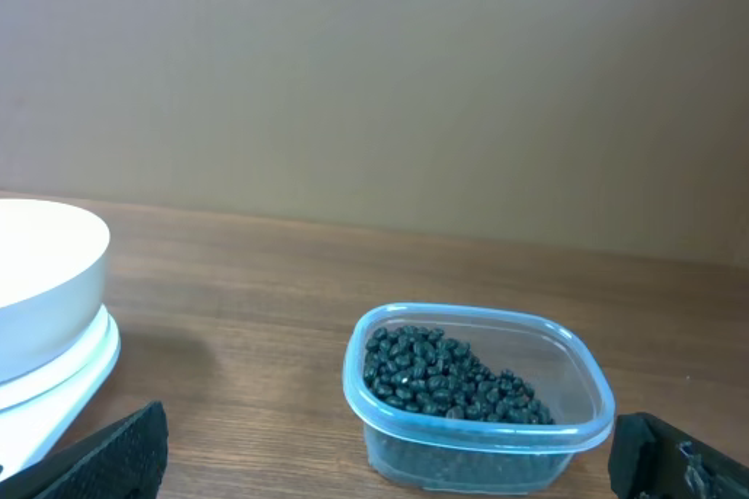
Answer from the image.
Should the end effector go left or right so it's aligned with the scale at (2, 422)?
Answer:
left
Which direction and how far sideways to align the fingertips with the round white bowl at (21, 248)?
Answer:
left by 289mm
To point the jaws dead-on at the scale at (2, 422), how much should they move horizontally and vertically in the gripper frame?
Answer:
left by 229mm and down by 126mm
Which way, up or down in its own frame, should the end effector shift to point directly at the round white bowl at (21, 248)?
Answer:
down
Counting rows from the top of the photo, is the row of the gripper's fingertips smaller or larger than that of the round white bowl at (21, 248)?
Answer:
larger
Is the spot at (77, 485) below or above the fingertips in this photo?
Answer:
below
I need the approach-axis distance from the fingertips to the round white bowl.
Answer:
~254mm
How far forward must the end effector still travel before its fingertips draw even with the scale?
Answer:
~133mm
